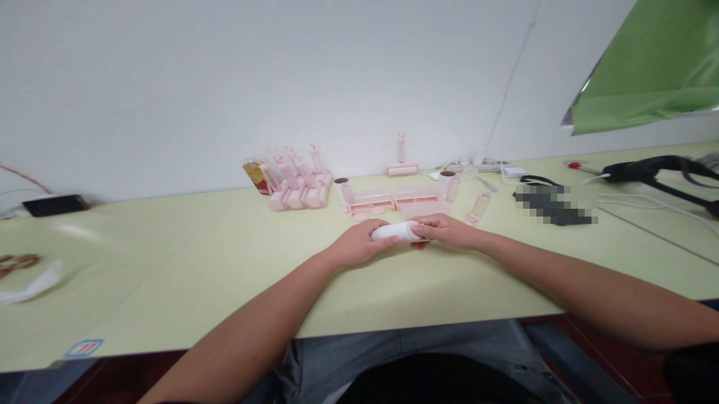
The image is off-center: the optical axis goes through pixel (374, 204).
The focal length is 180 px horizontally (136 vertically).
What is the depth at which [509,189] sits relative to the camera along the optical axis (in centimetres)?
53.8

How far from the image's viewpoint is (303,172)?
1.702 feet

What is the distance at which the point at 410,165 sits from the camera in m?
0.681

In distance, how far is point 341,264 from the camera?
0.958 feet

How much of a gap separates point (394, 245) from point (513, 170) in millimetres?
583

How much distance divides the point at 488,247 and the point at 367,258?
19.0 cm

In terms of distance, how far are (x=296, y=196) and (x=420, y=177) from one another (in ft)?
1.372

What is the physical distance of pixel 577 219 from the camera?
39.5 centimetres

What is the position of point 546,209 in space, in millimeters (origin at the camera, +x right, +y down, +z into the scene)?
(409, 15, 436)

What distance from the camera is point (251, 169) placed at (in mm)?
589

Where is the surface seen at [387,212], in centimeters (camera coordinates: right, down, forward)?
(3.4, 2.8, 49.1)

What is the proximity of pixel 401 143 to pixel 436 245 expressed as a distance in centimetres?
45.6

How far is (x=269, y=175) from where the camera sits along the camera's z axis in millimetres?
516

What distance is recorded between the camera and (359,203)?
516 millimetres

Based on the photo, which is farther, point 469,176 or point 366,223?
point 469,176

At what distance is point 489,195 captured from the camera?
1.229 feet

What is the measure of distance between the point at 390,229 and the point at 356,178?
0.413 metres

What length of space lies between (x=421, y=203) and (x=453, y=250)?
0.637 feet

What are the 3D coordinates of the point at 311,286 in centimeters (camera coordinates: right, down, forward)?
(-9.3, 16.0, 26.8)
